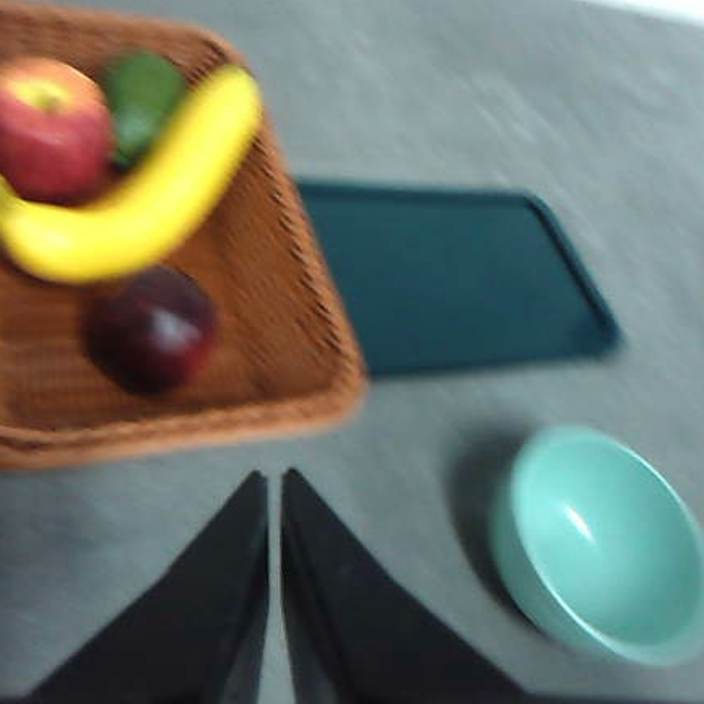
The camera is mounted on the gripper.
In the horizontal range covered by the red apple and the plum, is the red apple at the right or left end?
Options: right | left
left
To slide the banana to the nearest side edge of the photo, which way should it move, left or right?
Options: left | right
left
To avoid crossing, the arm entering from the image's left edge should take which object, the plum or the red apple?
Options: the plum | the red apple
the red apple
To get the banana closer to the gripper, should someone slide it right or left in the camera image?
Options: right | left
right
To get rid of the green fruit at pixel (145, 96) with a single half-width crop, which side should I cut away, left or right?
Options: right | left
left
